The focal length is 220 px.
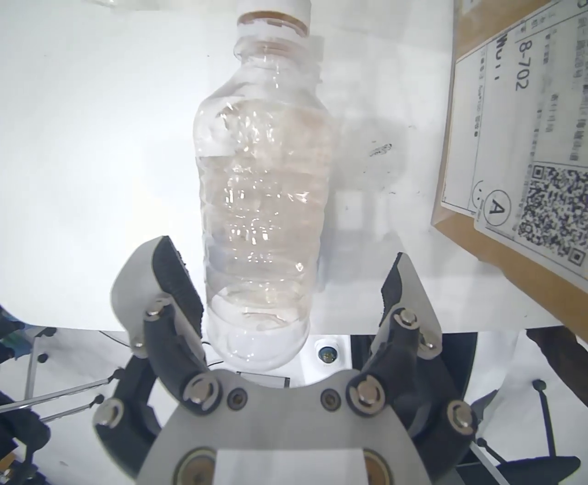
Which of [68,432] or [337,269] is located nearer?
[337,269]

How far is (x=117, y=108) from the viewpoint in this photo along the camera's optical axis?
0.134 metres

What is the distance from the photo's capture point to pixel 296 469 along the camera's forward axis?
0.045 m

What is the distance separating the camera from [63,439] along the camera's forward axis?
181.2cm

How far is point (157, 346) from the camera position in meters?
0.071

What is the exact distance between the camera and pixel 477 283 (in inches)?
6.31

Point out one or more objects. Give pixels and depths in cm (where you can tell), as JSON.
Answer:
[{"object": "white table", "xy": [92, 138], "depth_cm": 14.3}, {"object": "clear plastic bottle", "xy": [262, 193]}]

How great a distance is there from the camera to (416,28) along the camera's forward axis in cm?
10.3

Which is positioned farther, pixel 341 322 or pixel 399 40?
pixel 341 322

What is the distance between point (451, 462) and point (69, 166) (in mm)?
260

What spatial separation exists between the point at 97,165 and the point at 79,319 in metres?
0.179

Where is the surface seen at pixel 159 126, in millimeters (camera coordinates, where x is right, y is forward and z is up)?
(-82, 137, 76)

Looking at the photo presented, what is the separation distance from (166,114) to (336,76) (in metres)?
0.105

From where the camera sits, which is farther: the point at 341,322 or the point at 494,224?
the point at 341,322

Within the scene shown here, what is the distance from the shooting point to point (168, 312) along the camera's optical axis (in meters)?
0.082

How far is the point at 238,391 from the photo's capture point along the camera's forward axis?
6.0 cm

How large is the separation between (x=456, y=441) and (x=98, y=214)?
0.242 m

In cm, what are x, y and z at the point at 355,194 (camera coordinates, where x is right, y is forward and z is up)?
(4.5, 14.3, 3.3)
